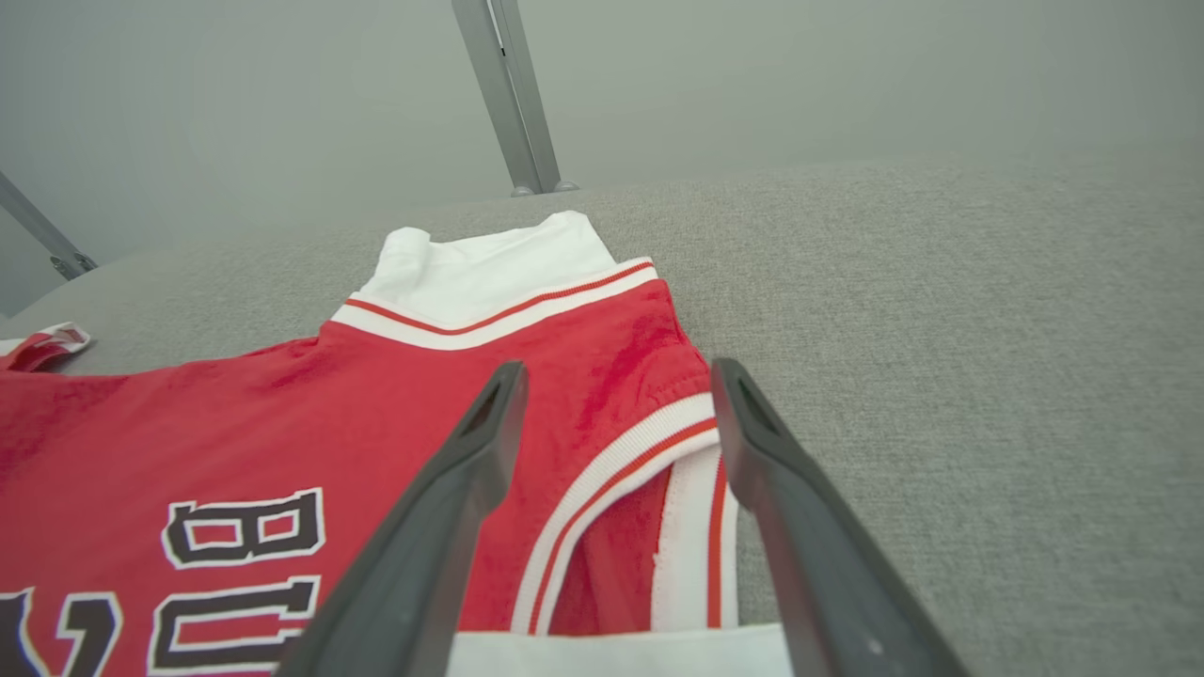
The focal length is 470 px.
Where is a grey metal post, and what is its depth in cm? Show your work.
Pixel: (504, 94)
Edge pixels: (485, 103), (537, 86)
Apparent span = sqrt((537 - 485)^2 + (103 - 86)^2) = 55 px
Physical span ≈ 7.1 cm
Depth = focal length * physical span / apparent span = 470 * 7.1 / 55 = 60.7 cm
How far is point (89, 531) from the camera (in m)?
0.172
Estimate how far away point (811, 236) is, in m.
0.235
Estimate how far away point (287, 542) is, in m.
0.156
